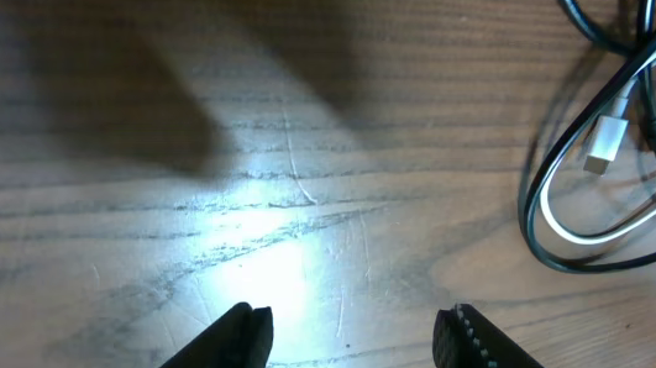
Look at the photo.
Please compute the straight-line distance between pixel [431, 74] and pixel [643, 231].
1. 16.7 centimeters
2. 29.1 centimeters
1
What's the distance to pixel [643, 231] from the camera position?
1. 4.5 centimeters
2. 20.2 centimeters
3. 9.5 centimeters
2
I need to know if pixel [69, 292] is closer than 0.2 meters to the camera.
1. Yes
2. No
1
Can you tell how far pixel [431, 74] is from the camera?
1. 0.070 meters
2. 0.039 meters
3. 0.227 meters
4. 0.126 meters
4
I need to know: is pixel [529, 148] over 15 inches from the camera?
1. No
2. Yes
1
